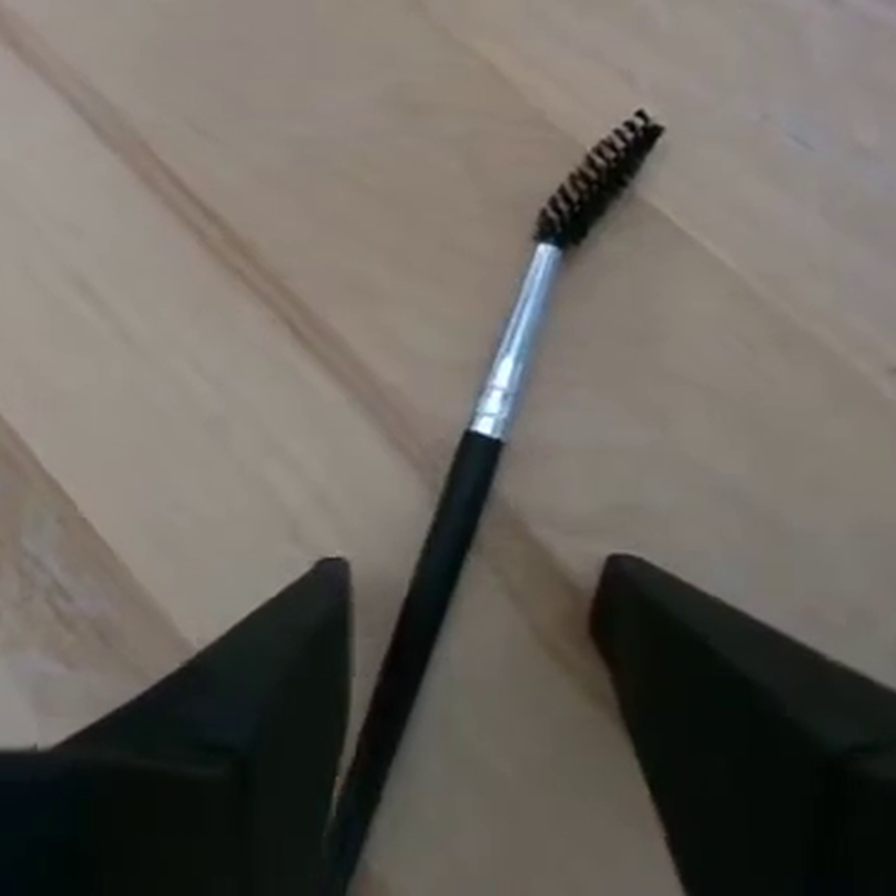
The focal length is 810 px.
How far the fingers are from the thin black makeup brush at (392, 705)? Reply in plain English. Straight-line range from the fingertips to the thin black makeup brush at (392, 705): 2.3 cm.
